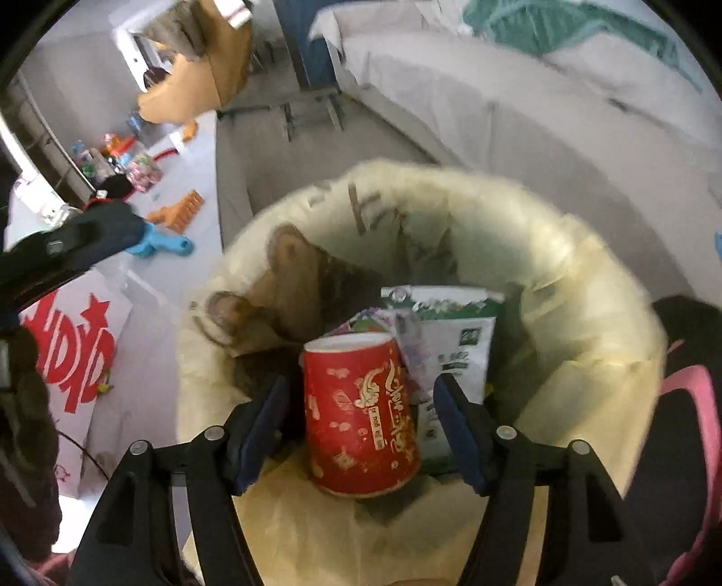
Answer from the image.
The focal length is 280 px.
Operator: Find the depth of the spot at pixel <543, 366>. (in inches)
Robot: About 5.5 inches.
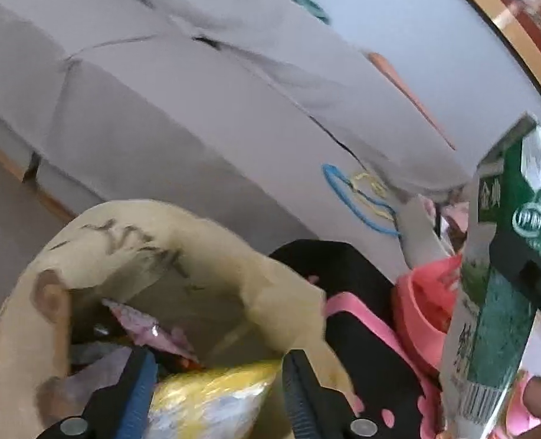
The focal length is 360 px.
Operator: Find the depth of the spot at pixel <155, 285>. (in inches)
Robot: About 10.0 inches.
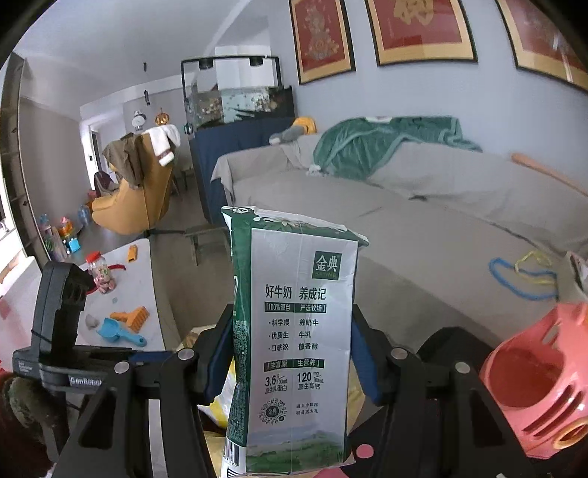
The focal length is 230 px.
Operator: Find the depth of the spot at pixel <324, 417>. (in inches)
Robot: About 3.3 inches.
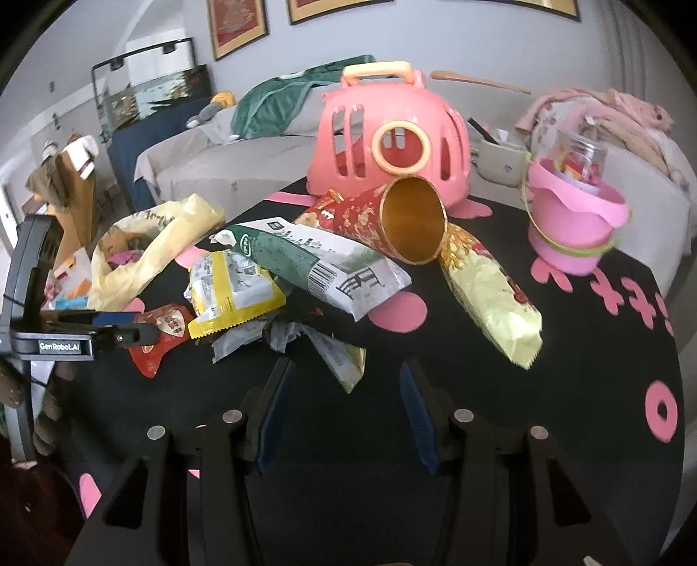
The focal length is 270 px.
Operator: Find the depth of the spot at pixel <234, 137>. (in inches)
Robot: About 56.2 inches.
